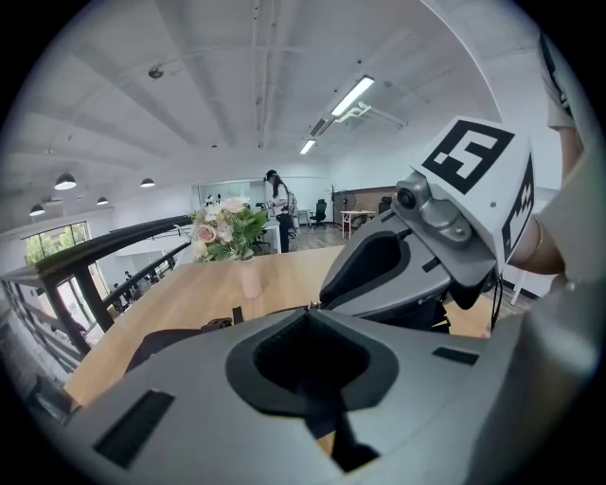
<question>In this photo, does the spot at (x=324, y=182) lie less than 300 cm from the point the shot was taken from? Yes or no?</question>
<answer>no</answer>
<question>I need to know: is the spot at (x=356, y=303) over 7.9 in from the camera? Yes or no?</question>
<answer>no</answer>
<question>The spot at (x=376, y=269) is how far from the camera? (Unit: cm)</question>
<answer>I'd say 13.4 cm.</answer>
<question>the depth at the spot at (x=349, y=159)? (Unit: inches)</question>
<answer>Looks like 165.9 in.</answer>
